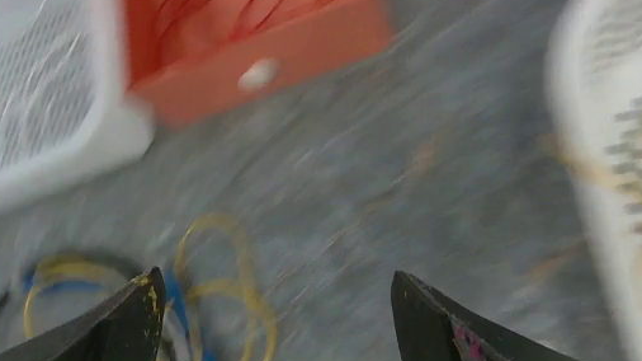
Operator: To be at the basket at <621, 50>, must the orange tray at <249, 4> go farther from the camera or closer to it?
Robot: Closer.
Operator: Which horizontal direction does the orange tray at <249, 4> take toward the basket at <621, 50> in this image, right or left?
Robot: Right.
